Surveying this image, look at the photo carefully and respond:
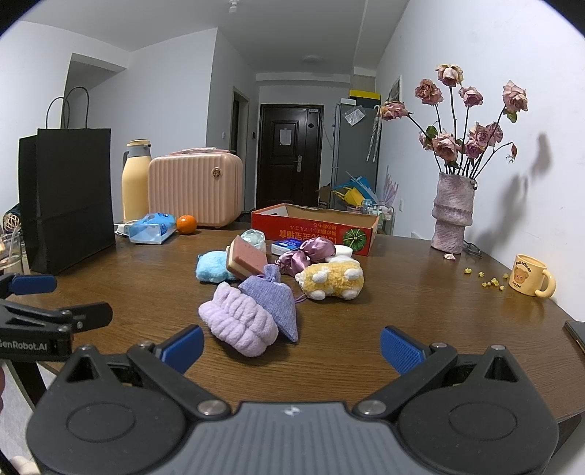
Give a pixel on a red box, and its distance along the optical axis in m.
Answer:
(314, 228), 0.687 m

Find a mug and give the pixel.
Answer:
(530, 280)

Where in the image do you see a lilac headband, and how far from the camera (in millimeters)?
(238, 323), 284 millimeters

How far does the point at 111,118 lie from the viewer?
268.1 centimetres

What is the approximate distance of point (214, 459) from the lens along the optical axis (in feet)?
0.130

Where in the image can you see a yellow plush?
[331,280]

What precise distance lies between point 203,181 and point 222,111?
2.934m

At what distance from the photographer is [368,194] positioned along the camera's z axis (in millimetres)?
2651

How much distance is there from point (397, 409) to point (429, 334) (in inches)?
13.52

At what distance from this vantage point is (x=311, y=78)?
402.2 centimetres

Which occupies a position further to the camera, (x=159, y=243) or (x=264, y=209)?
(x=264, y=209)

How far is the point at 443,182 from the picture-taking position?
0.709 meters

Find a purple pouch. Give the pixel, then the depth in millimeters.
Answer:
(272, 303), 326 millimeters

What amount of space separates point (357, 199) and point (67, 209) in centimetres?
268.0

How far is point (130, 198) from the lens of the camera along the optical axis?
0.823 m

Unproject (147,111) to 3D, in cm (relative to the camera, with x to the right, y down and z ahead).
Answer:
(-182.7, -189.6, 264.9)

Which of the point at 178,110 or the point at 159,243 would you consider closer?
the point at 159,243

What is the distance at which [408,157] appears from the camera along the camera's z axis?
6.210 feet

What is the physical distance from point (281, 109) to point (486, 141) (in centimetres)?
480.0

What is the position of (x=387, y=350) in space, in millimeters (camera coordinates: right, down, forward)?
(47, 44, 127)

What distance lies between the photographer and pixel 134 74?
97.15 inches

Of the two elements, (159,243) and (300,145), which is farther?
(300,145)
